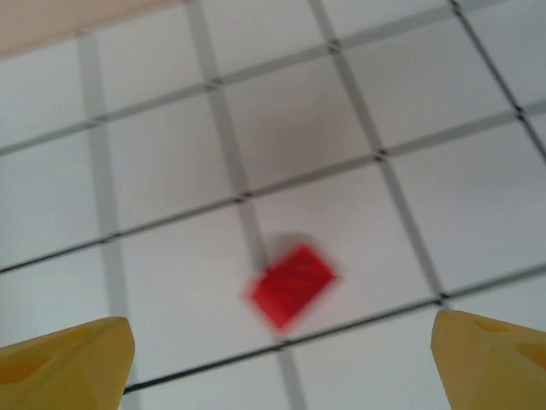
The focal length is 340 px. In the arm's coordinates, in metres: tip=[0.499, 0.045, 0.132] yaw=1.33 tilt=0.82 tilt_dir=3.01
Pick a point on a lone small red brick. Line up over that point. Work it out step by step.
Lone small red brick: at (292, 286)
Going straight down, the gripper lands at: (304, 332)
Error right in the picture ~ -0.004 m
Error up in the picture ~ 0.025 m
Picture right, in the arm's axes = (cos(yaw), sin(yaw)) = (cos(1.33), sin(1.33)) = (0.238, 0.971)
Picture up, in the arm's axes = (-sin(yaw), cos(yaw)) = (-0.971, 0.238)
Move = error right * picture right + error up * picture up = -0.004 * (0.238, 0.971) + 0.025 * (-0.971, 0.238) = (-0.025, 0.002) m
Goal = tip + move = (0.499, 0.045) + (-0.025, 0.002) = (0.474, 0.047) m
Length of the move = sqrt((-0.025)**2 + 0.002**2) = 0.025 m
Lined up to begin with (within 0.02 m)? 0.025 >= 0.02, so no
